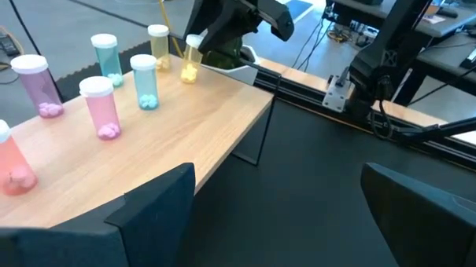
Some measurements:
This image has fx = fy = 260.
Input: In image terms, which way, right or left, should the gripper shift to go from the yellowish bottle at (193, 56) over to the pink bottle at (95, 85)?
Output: Left
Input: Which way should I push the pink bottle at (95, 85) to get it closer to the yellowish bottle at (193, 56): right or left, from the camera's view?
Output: Right
